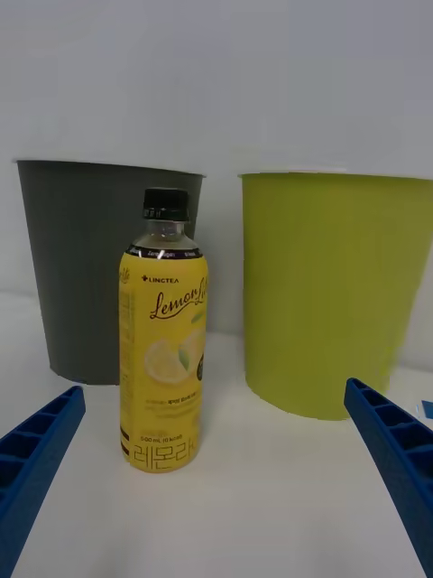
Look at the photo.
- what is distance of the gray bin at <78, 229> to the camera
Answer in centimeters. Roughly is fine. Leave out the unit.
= 33
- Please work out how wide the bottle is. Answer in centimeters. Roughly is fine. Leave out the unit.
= 6
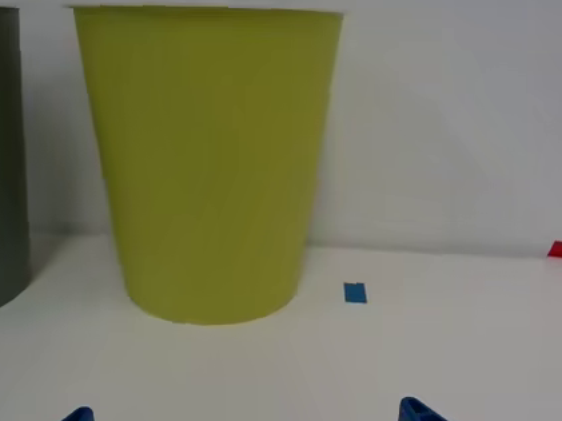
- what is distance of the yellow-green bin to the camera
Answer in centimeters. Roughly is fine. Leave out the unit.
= 35
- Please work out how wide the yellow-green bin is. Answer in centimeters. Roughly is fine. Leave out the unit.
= 16
